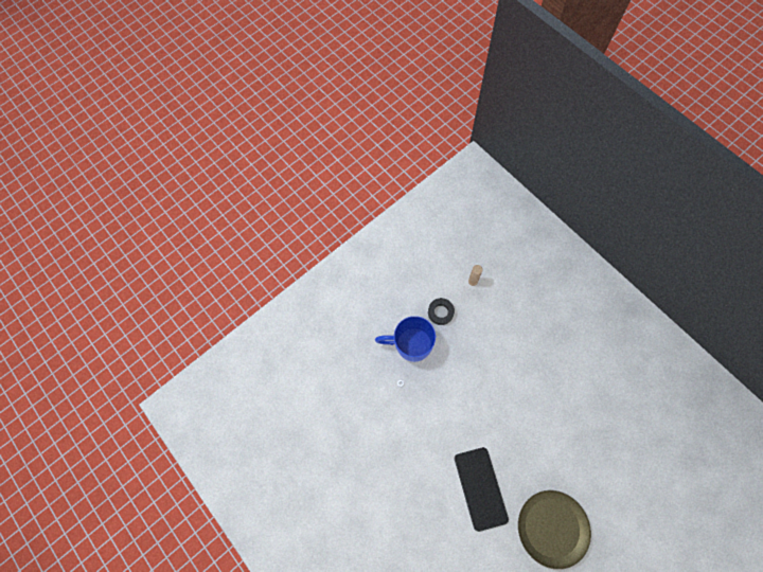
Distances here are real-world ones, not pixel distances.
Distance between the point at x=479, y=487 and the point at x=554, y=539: 6.7 inches
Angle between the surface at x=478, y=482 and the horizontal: 0°
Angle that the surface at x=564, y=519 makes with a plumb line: 90°
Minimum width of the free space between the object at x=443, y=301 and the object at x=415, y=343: 1.0 inches
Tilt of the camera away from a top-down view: 19°
